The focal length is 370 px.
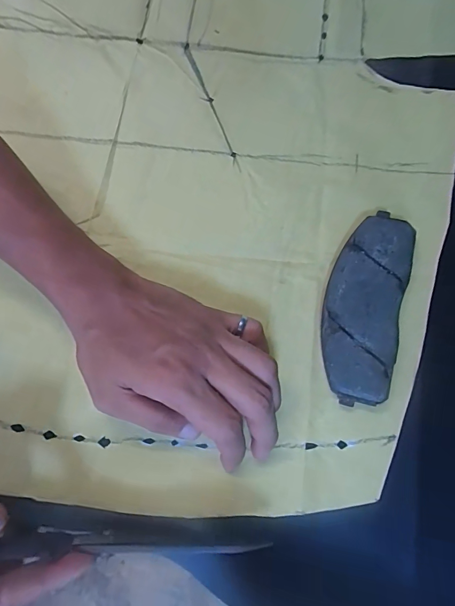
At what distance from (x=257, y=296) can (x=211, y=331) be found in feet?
0.199

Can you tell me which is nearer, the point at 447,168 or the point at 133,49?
the point at 447,168

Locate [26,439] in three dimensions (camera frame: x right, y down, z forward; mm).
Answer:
(-142, 97, 261)

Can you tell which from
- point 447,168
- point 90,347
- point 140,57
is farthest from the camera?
point 140,57

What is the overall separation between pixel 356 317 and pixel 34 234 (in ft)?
0.726

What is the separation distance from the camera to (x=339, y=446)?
257 mm

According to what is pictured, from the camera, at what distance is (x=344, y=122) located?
1.034 ft

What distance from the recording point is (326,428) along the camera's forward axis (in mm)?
260

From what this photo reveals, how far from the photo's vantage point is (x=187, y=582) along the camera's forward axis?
0.241m

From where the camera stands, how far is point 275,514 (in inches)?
9.60

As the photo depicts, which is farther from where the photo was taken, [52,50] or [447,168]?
[52,50]

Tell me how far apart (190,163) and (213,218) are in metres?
0.055

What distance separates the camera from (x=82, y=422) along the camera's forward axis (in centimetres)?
26.4

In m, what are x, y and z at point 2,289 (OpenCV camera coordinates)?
(-0.174, -0.010, 0.287)

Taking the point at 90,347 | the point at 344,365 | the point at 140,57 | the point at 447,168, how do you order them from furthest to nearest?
the point at 140,57 → the point at 447,168 → the point at 344,365 → the point at 90,347

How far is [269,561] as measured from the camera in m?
0.237

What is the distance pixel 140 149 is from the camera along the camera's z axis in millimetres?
315

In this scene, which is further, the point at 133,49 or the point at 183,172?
the point at 133,49

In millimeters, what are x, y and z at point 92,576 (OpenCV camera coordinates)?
(-88, 179, 242)

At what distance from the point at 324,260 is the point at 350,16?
234 mm

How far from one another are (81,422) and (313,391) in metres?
0.167

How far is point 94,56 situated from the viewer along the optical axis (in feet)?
1.115

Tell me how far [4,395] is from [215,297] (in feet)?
0.563
